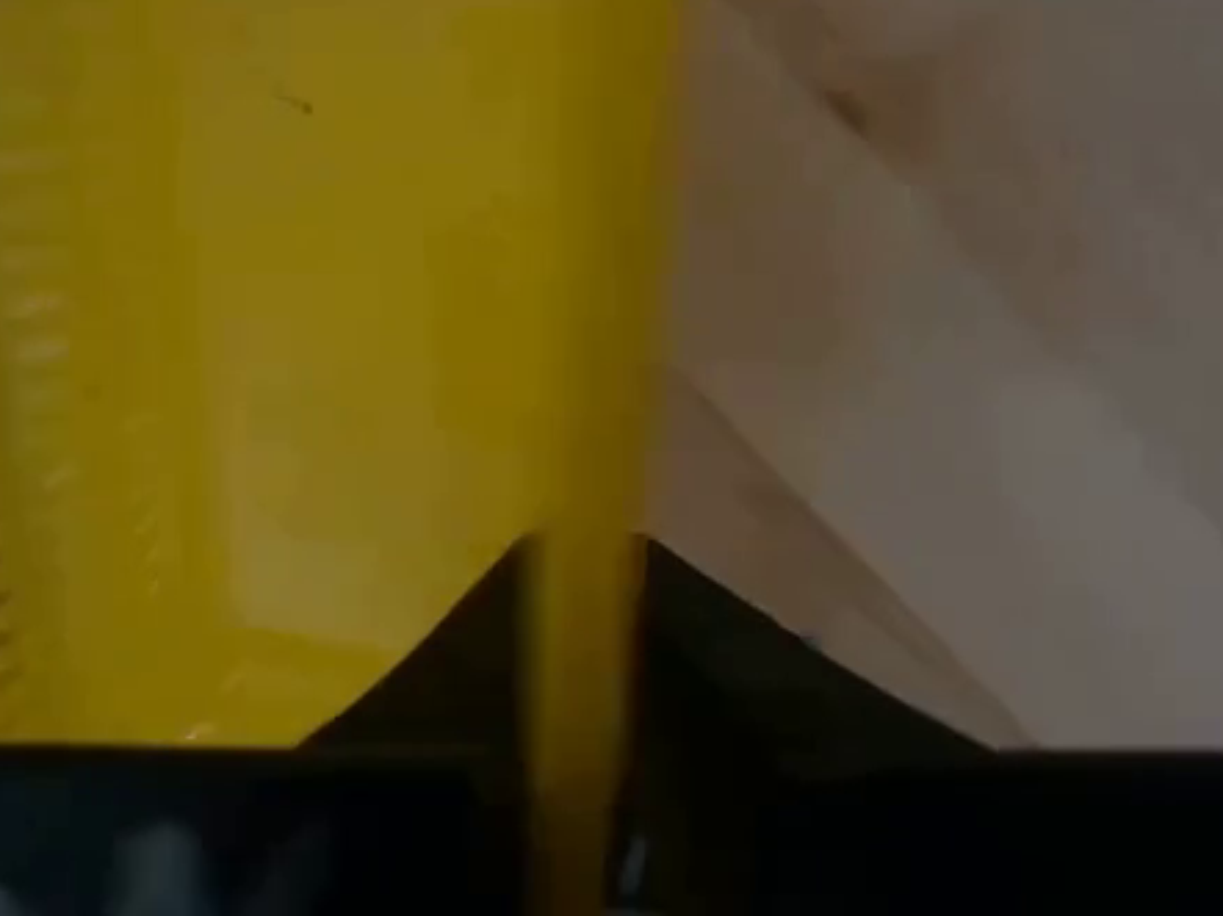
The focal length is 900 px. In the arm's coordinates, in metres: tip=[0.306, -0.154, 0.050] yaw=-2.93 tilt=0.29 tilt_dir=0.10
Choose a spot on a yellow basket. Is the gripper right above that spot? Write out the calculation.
Yellow basket: pixel (145, 225)
Going straight down, the gripper lands at: (664, 437)
Offset right in the image ≈ -0.098 m
Offset up in the image ≈ 0.036 m
Image right, in the arm's axes = (cos(yaw), sin(yaw)) = (cos(-2.93), sin(-2.93)) = (-0.978, -0.210)
Image up, in the arm's axes = (-sin(yaw), cos(yaw)) = (0.210, -0.978)
Move = offset right * image right + offset up * image up = -0.098 * (-0.978, -0.210) + 0.036 * (0.210, -0.978) = (0.103, -0.015) m
Goal = tip + move = (0.306, -0.154) + (0.103, -0.015) = (0.409, -0.169) m
Length of the move = sqrt(0.103^2 + (-0.015)^2) = 0.104 m
Lined up (within 0.02 m)? 0.104 >= 0.02, so no
